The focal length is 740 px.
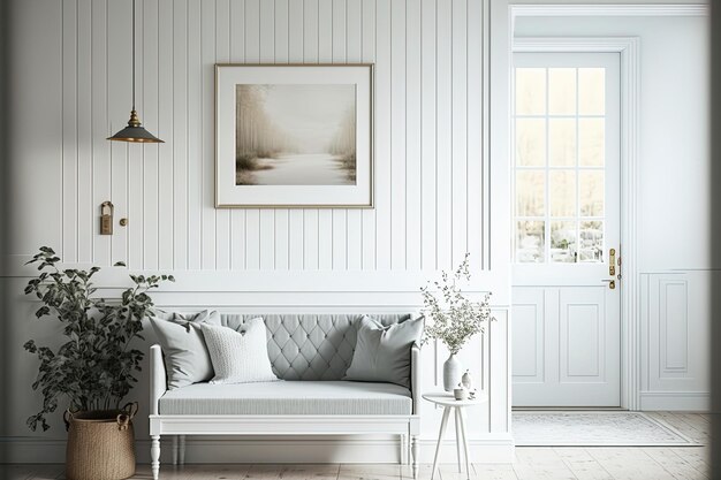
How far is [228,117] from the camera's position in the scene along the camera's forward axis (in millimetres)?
3961

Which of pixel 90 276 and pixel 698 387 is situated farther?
pixel 698 387

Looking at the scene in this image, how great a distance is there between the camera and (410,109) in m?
3.96

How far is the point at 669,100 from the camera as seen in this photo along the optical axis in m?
4.96

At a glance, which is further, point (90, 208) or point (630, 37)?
point (630, 37)

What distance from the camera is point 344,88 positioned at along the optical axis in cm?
396

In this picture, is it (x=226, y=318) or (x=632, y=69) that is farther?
(x=632, y=69)

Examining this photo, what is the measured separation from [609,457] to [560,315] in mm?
1334

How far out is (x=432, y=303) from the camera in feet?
12.6

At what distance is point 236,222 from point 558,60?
2.53 meters

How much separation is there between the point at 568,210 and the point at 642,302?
79 cm

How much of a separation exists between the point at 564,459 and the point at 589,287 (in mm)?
1554

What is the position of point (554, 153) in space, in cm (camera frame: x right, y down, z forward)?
(132, -59, 504)

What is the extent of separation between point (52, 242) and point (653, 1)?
11.3 feet

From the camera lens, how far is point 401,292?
155 inches

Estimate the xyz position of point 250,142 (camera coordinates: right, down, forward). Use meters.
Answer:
(-0.59, -0.53, 3.97)

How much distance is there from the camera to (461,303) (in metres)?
3.89

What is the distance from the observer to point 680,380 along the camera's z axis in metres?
5.00

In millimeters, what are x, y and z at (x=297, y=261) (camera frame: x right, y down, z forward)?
(-336, 117, 3961)

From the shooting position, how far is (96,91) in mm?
3938

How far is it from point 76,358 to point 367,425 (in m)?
1.51
